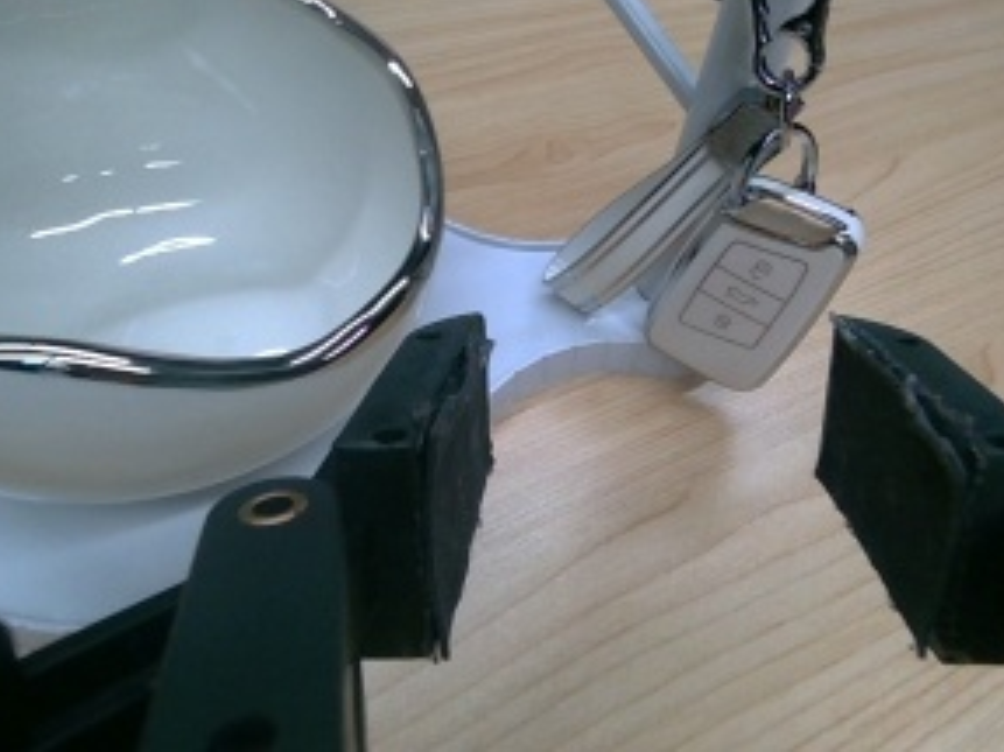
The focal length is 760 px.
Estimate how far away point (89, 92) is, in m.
0.192
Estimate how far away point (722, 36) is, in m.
0.183
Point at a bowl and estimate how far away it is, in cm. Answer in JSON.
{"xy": [145, 222], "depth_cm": 20.7}
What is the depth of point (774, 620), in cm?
20.3
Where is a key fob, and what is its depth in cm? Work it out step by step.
Location: (746, 295)
Endpoints: (704, 242), (811, 321)
Apparent span = sqrt((811 - 704)^2 + (321 - 242)^2) = 133 px
Physical span: about 3.5 cm
Depth = focal length * physical span / apparent span = 760 * 3.5 / 133 = 20.0 cm
